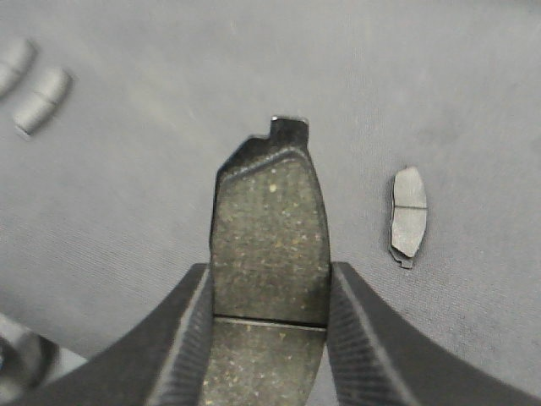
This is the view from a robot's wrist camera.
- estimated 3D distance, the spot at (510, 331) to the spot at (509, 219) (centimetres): 11.2
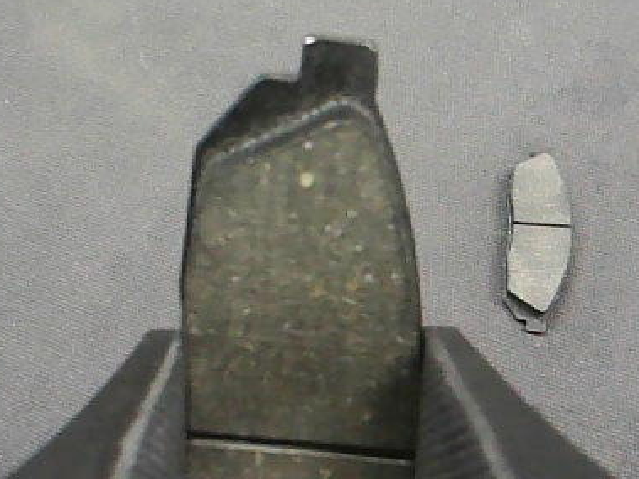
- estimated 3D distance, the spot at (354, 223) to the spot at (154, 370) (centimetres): 3.3
